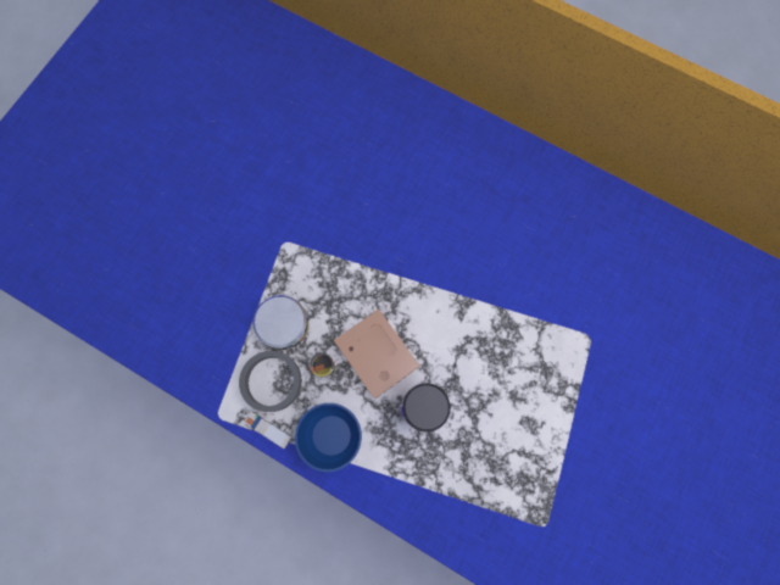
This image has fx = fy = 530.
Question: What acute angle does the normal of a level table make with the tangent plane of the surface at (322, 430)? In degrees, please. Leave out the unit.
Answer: 89

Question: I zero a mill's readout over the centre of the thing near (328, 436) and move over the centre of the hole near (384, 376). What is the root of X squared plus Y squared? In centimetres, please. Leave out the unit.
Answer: 12

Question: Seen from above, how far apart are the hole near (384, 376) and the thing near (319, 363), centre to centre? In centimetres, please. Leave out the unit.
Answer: 10

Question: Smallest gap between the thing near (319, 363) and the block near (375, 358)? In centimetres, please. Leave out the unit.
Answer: 2

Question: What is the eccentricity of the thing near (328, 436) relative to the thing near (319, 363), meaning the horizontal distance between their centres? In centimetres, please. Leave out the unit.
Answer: 11

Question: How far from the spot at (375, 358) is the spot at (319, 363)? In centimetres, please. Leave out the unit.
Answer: 9

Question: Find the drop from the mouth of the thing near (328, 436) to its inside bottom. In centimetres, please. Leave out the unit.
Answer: 4

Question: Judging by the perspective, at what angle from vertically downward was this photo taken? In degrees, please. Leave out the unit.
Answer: 13

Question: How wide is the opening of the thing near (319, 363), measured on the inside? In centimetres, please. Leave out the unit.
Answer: 3

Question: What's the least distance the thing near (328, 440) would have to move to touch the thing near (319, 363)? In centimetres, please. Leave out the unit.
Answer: 4

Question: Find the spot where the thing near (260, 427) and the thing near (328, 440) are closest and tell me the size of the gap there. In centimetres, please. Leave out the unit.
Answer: 2

